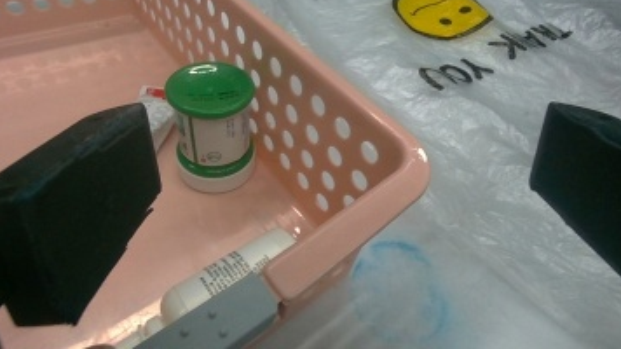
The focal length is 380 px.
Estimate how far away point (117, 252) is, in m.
0.071
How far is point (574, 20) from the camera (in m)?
0.412
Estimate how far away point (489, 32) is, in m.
0.361
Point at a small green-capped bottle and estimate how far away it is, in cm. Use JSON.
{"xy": [211, 128], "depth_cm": 16.8}
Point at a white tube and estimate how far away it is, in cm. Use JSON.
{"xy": [225, 273], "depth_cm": 13.7}
